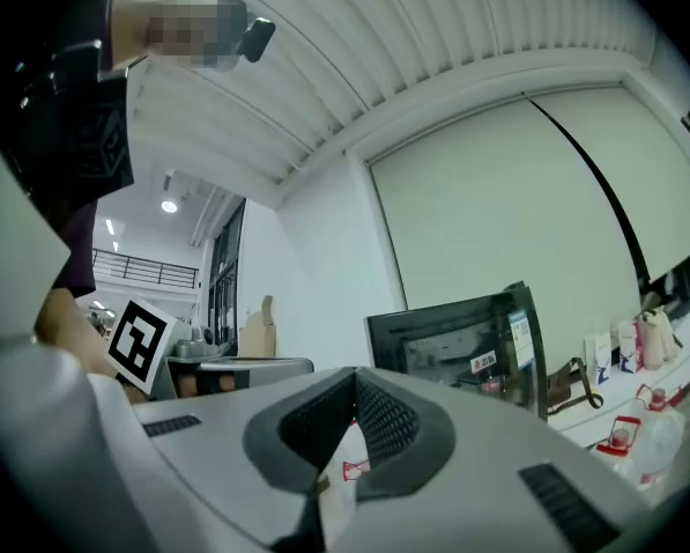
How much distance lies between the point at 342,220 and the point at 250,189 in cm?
128.5

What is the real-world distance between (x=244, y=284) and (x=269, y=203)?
1.201m

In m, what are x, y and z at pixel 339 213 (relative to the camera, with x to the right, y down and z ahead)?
(-0.054, -0.554, 1.490)

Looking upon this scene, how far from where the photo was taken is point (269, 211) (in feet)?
7.673

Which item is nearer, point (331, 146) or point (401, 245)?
point (401, 245)

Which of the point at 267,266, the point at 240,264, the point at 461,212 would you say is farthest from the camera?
the point at 240,264

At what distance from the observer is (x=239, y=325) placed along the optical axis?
7.433ft

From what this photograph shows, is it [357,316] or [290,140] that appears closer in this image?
[357,316]

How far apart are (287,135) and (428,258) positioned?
71.12 inches

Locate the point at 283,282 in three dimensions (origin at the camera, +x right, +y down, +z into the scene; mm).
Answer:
(-636, 66, 1771)

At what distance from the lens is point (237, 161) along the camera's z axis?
1.633 m

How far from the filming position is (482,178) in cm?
95.8

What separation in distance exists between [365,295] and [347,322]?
0.779 ft

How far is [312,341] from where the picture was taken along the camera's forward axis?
1.380 m

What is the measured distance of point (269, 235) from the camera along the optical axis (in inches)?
85.72

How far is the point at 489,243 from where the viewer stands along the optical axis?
0.908 m

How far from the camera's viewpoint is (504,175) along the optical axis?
2.824ft
